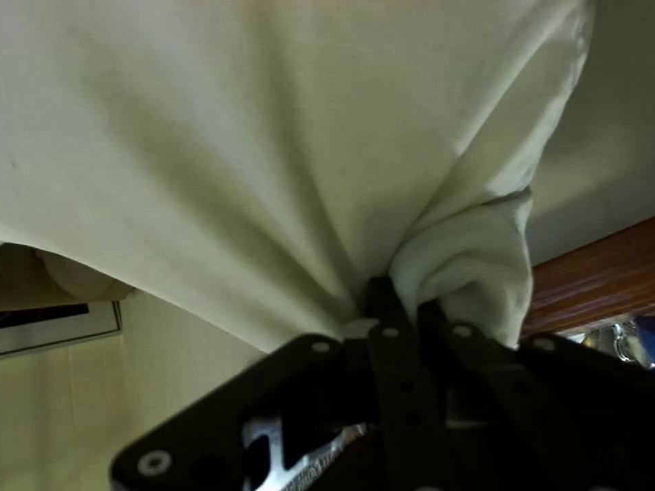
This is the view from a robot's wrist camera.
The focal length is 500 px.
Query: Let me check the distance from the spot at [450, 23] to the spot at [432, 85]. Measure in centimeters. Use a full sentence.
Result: distance from the spot at [450, 23] to the spot at [432, 85] is roughly 1.7 centimetres
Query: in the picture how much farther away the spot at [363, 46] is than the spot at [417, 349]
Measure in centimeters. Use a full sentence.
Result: The spot at [363, 46] sits deeper in the scene than the spot at [417, 349], by 2.8 centimetres.
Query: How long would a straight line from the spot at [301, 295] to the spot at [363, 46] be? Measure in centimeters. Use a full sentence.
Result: The Euclidean distance from the spot at [301, 295] to the spot at [363, 46] measures 8.1 centimetres.
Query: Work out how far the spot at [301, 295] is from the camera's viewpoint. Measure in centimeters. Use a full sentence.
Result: The camera is separated from the spot at [301, 295] by 16.8 centimetres.
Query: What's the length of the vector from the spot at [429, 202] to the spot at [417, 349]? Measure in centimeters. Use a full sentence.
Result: A straight line from the spot at [429, 202] to the spot at [417, 349] would be 5.4 centimetres long.
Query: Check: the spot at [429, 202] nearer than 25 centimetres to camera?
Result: yep
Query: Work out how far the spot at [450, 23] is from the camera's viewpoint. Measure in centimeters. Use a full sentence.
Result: From the viewpoint of this photo, the spot at [450, 23] is 14.3 centimetres away.
